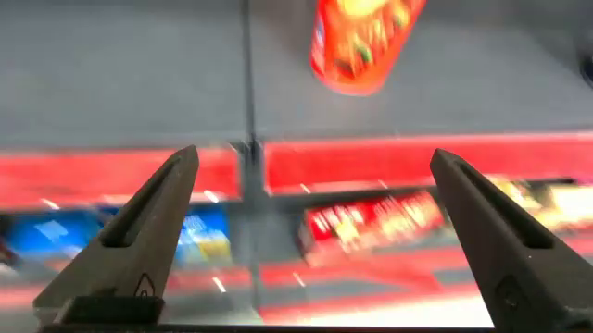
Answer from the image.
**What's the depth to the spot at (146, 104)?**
around 22.2 cm

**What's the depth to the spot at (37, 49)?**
around 24.0 cm

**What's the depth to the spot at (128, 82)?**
around 23.0 cm

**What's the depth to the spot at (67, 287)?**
around 6.4 cm

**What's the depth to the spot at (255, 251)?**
around 59.8 cm

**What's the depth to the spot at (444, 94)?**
around 25.8 cm

